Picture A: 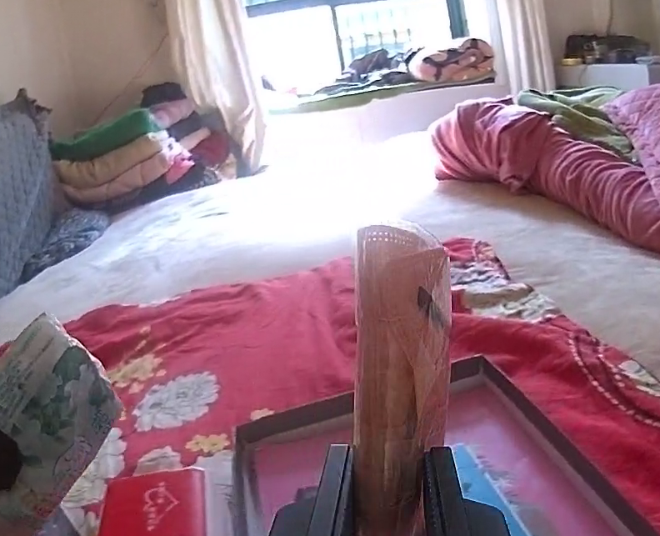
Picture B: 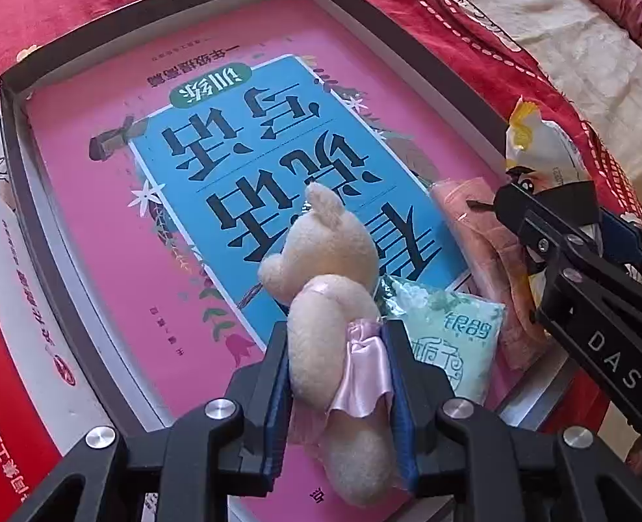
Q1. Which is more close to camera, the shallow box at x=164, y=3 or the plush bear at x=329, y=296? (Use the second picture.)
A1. the plush bear

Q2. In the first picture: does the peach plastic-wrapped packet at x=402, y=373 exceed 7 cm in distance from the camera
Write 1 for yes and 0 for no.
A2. 1

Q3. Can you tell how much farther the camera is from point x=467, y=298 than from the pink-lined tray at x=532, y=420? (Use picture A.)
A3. 24.7 cm

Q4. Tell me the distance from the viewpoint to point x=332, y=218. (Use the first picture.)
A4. 110.1 cm

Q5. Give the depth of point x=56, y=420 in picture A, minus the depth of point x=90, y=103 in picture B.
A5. -4.5 cm

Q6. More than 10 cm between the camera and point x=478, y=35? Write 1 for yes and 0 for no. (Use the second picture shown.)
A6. 1

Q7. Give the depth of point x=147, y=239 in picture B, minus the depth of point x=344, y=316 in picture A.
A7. -44.4 cm

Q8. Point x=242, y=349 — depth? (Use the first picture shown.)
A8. 61.4 cm

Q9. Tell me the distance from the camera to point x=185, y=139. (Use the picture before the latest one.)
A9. 239.1 cm

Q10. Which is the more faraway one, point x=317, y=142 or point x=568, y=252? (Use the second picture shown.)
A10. point x=317, y=142

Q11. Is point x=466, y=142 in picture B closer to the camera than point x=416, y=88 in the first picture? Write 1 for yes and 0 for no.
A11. 1

